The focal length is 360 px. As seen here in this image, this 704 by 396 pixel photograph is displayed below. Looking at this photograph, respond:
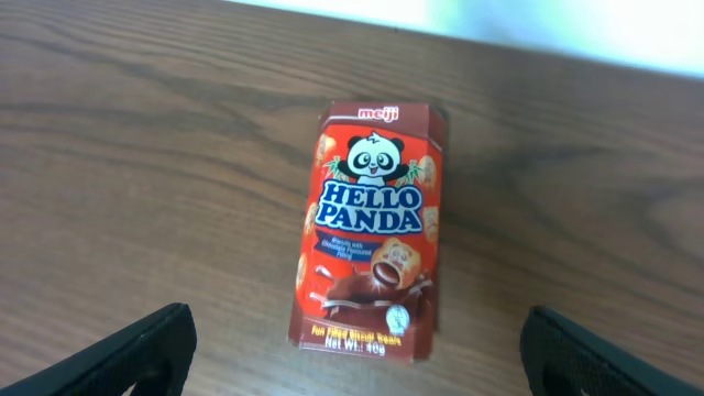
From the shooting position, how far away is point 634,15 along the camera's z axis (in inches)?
9.33

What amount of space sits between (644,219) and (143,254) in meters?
0.328

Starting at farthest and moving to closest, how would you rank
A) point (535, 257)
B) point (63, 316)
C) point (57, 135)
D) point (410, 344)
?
point (57, 135) → point (63, 316) → point (535, 257) → point (410, 344)

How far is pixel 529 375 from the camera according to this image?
0.300ft

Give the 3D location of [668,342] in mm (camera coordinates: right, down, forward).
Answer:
(176, 81, 199)

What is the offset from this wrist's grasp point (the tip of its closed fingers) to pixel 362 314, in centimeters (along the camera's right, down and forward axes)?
(0.5, 2.5, 8.5)

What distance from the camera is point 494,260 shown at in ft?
0.726

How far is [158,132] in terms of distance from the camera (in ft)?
0.899

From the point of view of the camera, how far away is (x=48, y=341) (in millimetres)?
237

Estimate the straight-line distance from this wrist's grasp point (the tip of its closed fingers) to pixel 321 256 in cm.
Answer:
9.7

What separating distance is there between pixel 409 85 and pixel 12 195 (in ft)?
1.032

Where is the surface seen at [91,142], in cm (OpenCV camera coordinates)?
(-20.7, -4.4, 27.9)

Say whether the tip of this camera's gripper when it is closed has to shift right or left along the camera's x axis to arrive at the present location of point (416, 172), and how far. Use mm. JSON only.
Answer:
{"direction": "right", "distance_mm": 35}

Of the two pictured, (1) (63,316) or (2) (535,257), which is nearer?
(2) (535,257)

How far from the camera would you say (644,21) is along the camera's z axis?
237mm

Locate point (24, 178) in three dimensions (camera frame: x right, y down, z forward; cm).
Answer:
(-25.7, -1.5, 27.6)

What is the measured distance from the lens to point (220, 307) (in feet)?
0.759

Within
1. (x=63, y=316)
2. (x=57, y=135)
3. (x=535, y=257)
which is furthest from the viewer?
(x=57, y=135)

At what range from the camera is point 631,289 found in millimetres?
208

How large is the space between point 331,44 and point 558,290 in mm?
235

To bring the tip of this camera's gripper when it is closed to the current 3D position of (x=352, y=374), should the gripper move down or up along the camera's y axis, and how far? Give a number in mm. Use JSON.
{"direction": "down", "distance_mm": 71}

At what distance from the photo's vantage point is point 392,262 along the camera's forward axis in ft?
0.608

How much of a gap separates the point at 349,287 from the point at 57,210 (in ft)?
0.776

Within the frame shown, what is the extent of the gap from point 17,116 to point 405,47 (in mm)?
324

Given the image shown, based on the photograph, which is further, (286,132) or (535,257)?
(286,132)

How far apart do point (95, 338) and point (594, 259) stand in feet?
1.060

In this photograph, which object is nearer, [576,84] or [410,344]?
[410,344]
